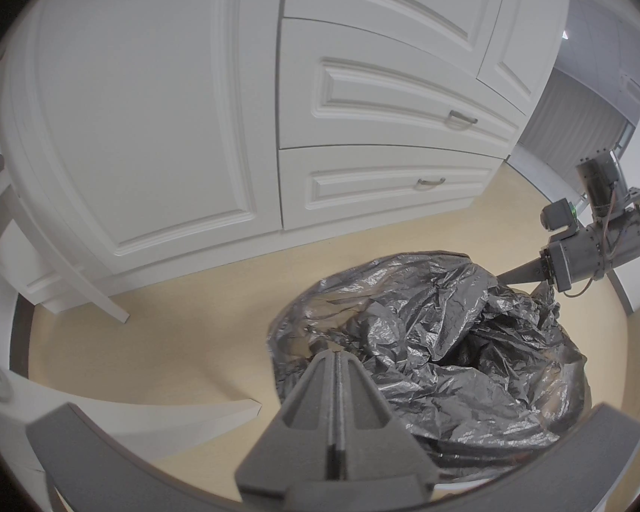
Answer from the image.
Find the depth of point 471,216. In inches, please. Maybe 26.6 in.
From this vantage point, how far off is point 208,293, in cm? The camera is 39.8 cm from point 208,293.
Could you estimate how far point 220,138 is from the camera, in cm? Point 220,138 sits about 22.7 cm away.
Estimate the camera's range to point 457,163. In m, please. 0.434 m from the camera.
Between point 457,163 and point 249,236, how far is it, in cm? Close to 57.3 cm.
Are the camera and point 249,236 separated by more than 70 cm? nope
